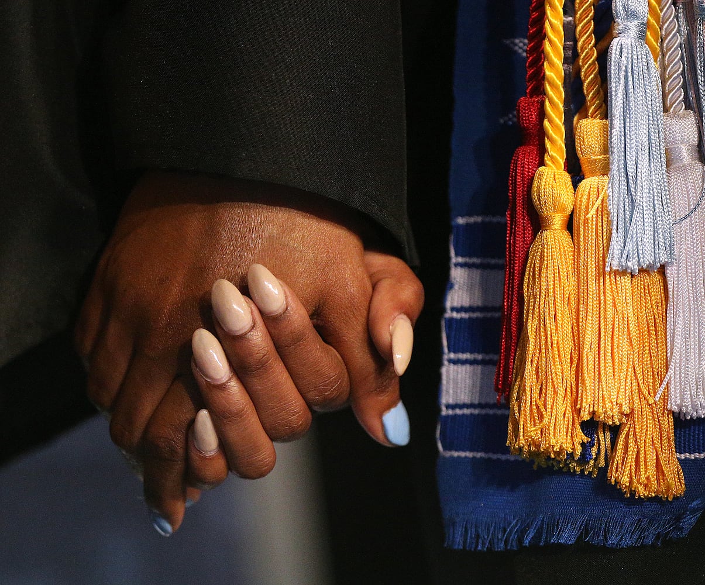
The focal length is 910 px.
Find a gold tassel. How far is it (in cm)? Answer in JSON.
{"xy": [598, 289], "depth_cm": 29.2}
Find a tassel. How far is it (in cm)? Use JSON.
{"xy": [518, 234], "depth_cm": 31.0}
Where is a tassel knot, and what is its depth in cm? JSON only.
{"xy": [530, 120], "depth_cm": 30.8}
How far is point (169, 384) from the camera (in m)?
0.298
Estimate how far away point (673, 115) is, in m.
0.300
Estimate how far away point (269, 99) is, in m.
0.282
